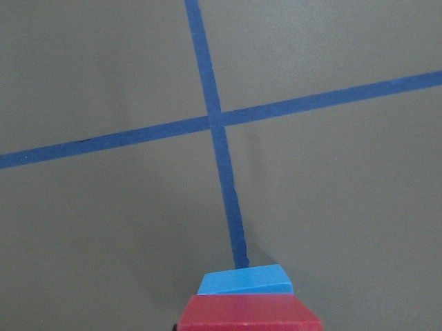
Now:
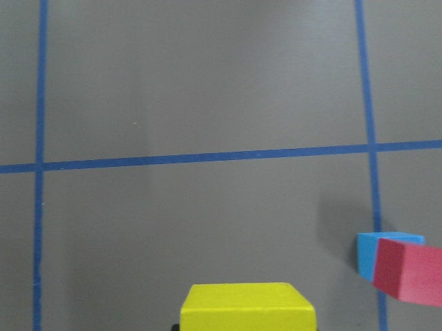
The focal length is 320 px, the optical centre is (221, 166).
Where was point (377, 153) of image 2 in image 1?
[225, 128]
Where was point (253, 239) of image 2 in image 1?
[29, 303]
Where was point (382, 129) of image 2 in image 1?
[233, 87]
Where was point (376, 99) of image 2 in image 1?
[218, 37]
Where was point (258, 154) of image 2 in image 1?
[29, 157]
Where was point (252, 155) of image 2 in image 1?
[19, 160]
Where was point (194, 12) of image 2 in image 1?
out of view
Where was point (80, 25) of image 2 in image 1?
out of view
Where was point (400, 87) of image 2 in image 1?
[259, 11]
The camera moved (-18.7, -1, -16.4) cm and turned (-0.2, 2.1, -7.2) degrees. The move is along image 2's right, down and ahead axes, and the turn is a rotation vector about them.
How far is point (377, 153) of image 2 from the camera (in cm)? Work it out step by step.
Same point in image 1: (225, 128)
Lens distortion: small
With the camera's turn undone = (225, 128) rotated by (0.2, -2.1, 7.2) degrees = (218, 127)
Shift in x = 218 − 377 = -159 px
Pixels from centre = 218 − 221 = -3 px
Depth = (focal length × move right − pixels from centre × move ahead) ÷ shift = (320 × (-18.7) − (-3) × (-16.4)) ÷ (-159) = (-5984 − 49.2) ÷ (-159) = -6033.2 ÷ (-159) = 37.9 cm
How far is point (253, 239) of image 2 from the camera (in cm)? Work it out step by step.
Same point in image 1: (29, 303)
Lens distortion: small
With the camera's turn undone = (29, 303) rotated by (0.2, -2.1, 7.2) degrees = (-3, 279)
Shift in x = -3 − 253 = -256 px
Pixels from centre = -3 − 221 = -224 px
Depth = (focal length × move right − pixels from centre × move ahead) ÷ shift = (320 × (-18.7) − (-224) × (-16.4)) ÷ (-256) = (-5984 − 3673.6) ÷ (-256) = -9657.6 ÷ (-256) = 37.7 cm
